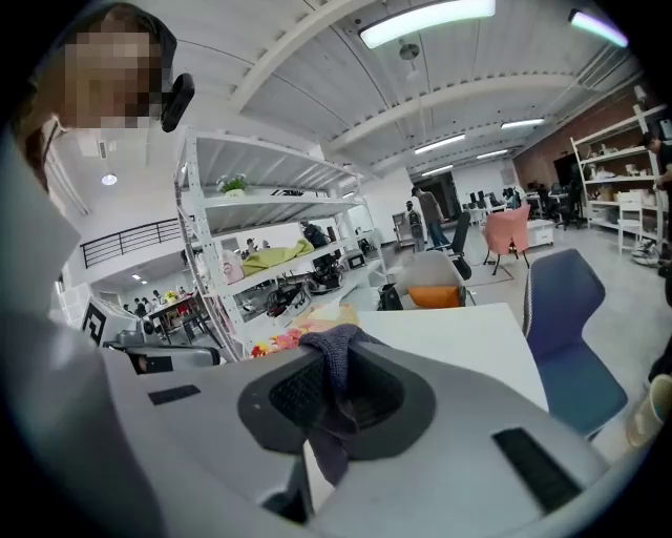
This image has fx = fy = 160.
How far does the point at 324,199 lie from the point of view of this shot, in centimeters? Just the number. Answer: 133.4
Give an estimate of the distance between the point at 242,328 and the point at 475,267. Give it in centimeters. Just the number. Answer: 311.3
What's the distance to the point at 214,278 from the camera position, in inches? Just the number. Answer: 22.8
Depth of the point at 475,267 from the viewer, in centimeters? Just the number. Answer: 218.0
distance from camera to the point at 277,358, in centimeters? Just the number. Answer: 7.5
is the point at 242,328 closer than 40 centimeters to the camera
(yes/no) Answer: no
